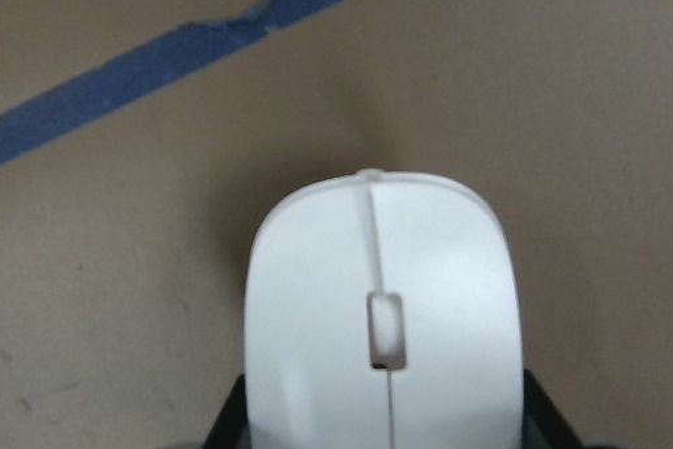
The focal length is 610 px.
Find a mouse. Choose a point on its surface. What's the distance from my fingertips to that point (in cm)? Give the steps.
Where the fingertips would meet: pixel (382, 405), depth ≈ 16.0 cm
Mouse: pixel (383, 364), depth ≈ 13.5 cm
Ahead = object depth - fingertip depth = 13.5 - 16.0 = -2.5 cm
Right of the fingertips ≈ -0.1 cm
Down from the fingertips ≈ -1.8 cm
Distance = √(ahead² + right² + down²) = √((-2.5)² + (-0.1)² + (-1.8)²) = 3.1 cm
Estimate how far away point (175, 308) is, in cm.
14.9
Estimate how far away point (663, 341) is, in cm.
16.2
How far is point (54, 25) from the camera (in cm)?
13.0
